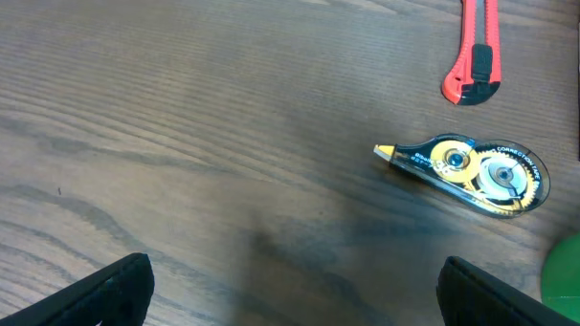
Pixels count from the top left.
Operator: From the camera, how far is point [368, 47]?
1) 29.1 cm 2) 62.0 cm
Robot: 1
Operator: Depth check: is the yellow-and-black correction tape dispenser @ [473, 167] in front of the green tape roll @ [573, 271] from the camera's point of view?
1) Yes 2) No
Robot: 2
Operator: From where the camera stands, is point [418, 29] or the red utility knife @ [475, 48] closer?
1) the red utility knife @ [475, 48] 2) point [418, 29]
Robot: 1
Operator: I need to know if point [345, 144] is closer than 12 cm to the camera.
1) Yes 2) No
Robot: 2
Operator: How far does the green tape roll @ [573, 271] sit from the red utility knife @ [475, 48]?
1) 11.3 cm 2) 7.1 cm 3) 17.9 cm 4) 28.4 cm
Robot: 3
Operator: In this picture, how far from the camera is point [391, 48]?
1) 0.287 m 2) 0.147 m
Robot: 1
